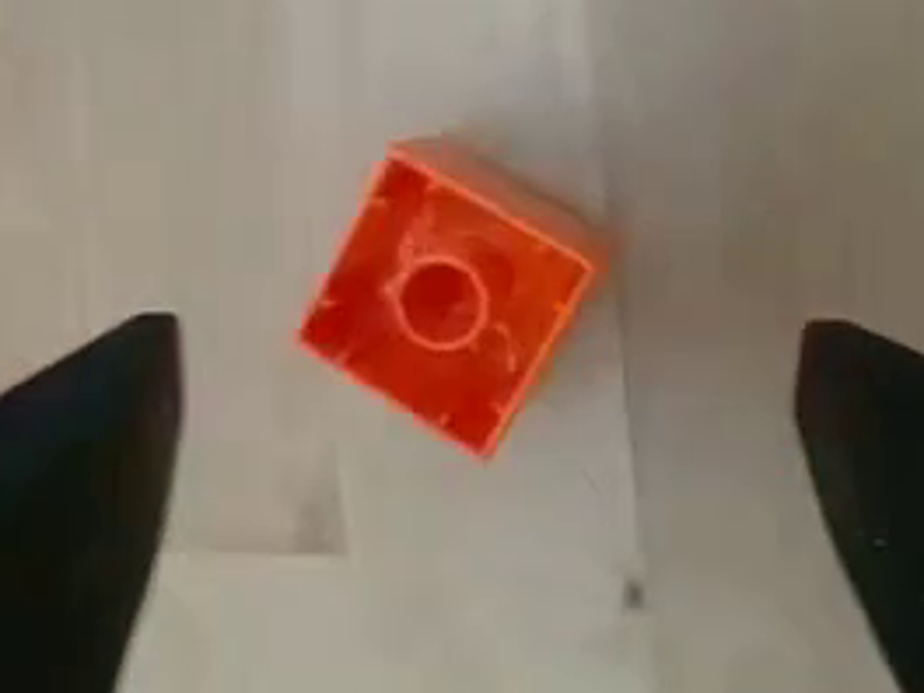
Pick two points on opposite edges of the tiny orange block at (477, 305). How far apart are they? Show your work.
Physical size ≈ 3.1 cm
Edge pixels: (351, 230), (552, 351)
Size in pixels = √((552 − 351)² + (351 − 230)²) = 235 px
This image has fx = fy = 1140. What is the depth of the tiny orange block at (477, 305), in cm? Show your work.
Depth = focal length × physical size / size in pixels = 1140 × 3.1 / 235 = 15.0 cm
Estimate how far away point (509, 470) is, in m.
0.174
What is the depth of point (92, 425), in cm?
8.2
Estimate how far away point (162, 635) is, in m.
0.195
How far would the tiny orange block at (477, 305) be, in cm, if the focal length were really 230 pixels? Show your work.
Depth = focal length × physical size / size in pixels = 230 × 3.1 / 235 = 3.0 cm
